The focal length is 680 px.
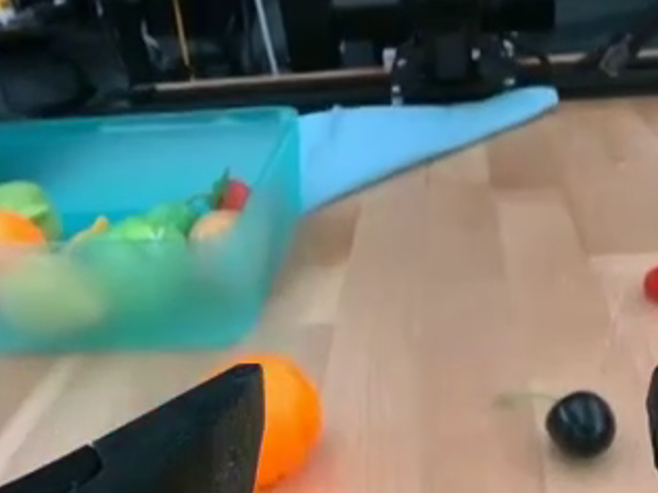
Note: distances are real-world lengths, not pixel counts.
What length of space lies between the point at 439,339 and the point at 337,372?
0.172ft

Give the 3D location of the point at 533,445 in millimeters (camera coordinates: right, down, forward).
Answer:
(80, 78, 253)

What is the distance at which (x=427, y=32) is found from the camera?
635mm

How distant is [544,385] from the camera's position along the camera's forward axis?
28.3 centimetres

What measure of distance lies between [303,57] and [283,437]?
32.49 inches

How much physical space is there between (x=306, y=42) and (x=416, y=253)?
0.651 metres

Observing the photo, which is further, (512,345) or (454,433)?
(512,345)

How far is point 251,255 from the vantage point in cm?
34.3

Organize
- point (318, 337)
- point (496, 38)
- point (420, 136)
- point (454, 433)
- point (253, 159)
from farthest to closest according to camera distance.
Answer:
1. point (496, 38)
2. point (420, 136)
3. point (253, 159)
4. point (318, 337)
5. point (454, 433)

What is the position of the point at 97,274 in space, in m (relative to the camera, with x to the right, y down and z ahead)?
(-0.106, 0.014, 0.326)

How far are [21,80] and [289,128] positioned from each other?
279.0 centimetres

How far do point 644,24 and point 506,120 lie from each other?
0.517 ft

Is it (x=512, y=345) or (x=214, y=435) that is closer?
(x=214, y=435)

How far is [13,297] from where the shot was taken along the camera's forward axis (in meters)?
0.340

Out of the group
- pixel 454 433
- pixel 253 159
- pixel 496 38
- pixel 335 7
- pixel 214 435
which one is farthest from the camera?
pixel 335 7

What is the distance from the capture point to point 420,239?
1.375 ft

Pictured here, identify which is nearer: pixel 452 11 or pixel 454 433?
pixel 454 433

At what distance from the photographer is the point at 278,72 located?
1.007 metres

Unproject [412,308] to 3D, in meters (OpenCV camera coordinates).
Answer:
(0.044, 0.032, 0.351)

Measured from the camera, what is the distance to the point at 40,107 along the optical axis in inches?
114.91

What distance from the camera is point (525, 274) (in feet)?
1.198

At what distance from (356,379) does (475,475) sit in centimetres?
7.8

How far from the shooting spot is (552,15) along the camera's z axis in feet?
2.834
